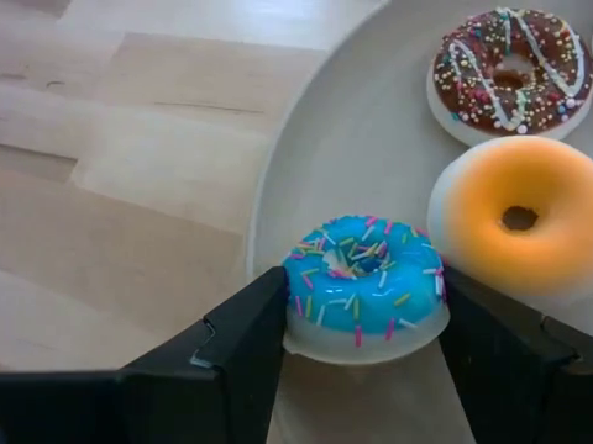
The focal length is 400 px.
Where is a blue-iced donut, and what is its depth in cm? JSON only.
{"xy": [391, 322], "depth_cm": 8.4}
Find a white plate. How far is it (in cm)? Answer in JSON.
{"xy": [363, 153], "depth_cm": 13.9}
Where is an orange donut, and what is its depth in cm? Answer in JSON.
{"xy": [525, 215], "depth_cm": 11.5}
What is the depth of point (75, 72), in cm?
21.0
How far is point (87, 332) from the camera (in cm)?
15.2
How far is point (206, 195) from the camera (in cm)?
16.1
